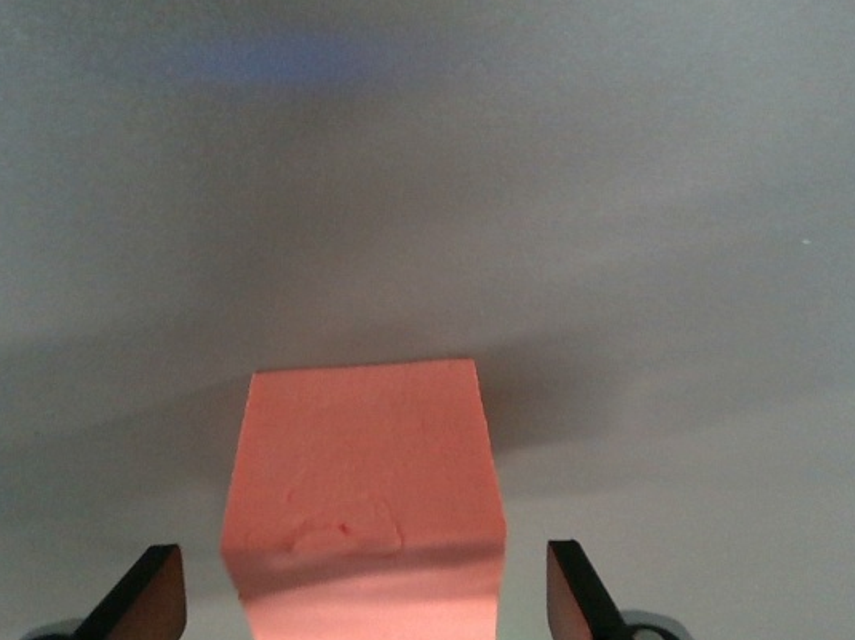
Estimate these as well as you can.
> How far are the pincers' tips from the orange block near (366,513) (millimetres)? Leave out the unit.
36
